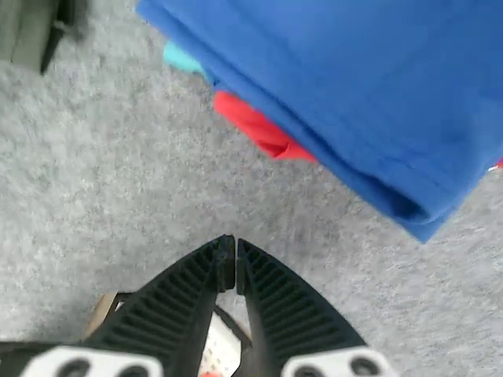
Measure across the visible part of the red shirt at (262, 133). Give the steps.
Real span ≈ 5.0 cm
Edges: (215, 94), (293, 158)
Span in pixels = √((293 - 215)² + (158 - 94)²) = 101 px
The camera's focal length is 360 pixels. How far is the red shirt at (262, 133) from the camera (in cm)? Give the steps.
Distance = focal length × real span / span in pixels = 360 × 5.0 / 101 = 17.8 cm
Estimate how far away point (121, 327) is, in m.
0.085
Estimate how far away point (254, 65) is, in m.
0.127
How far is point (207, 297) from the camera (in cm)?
10.9
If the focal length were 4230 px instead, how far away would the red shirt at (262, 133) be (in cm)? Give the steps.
Distance = focal length × real span / span in pixels = 4230 × 5.0 / 101 = 209.4 cm
